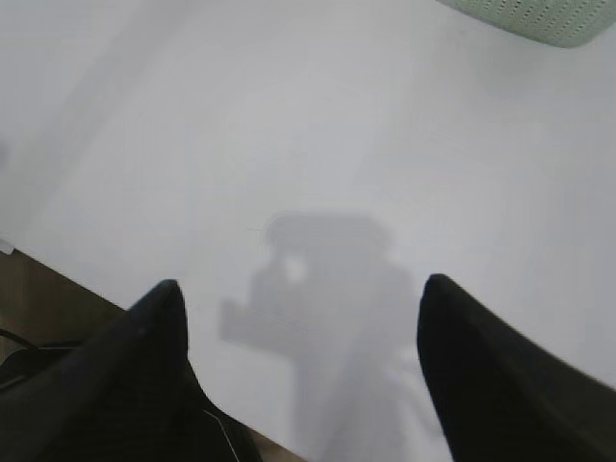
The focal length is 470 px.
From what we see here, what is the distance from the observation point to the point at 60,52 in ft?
1.32

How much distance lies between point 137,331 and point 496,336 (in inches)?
2.67

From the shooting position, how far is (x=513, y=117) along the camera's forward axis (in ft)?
1.25

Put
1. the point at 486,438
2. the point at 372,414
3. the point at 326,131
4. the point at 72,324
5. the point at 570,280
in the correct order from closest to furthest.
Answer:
1. the point at 486,438
2. the point at 372,414
3. the point at 570,280
4. the point at 326,131
5. the point at 72,324

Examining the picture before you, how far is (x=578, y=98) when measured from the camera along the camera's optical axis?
0.39 metres

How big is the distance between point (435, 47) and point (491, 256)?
189mm

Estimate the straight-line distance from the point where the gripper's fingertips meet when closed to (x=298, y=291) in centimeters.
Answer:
20.6

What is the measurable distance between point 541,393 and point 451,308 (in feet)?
0.10

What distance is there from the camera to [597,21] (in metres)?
0.38

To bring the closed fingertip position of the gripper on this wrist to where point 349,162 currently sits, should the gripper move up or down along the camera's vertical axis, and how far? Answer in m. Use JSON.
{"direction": "up", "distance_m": 0.065}

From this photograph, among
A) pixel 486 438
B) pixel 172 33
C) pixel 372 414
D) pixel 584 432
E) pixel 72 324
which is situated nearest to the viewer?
pixel 584 432

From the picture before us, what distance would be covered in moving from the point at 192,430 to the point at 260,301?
566 millimetres

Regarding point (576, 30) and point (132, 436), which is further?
point (576, 30)

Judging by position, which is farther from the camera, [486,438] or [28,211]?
[28,211]

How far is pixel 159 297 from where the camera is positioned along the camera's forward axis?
0.10 meters

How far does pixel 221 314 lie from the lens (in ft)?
1.05

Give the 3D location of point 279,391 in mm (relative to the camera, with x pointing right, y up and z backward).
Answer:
(-19, -113, -302)

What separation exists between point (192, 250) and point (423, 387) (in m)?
0.18

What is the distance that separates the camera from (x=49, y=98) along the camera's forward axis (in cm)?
38.3

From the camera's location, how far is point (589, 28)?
0.38 m

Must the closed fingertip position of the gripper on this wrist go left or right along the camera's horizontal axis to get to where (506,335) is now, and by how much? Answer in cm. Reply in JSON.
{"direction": "right", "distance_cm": 3.8}

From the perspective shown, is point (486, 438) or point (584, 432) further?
point (486, 438)

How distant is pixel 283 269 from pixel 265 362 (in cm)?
6.3

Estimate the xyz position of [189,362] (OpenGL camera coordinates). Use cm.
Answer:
(-7.9, -9.7, -30.8)

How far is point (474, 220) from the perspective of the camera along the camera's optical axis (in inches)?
13.64

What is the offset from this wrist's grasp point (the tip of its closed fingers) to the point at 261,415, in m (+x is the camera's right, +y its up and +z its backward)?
(-0.029, -0.101, -0.176)

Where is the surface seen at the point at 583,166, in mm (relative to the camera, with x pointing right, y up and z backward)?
(209, 35, -364)
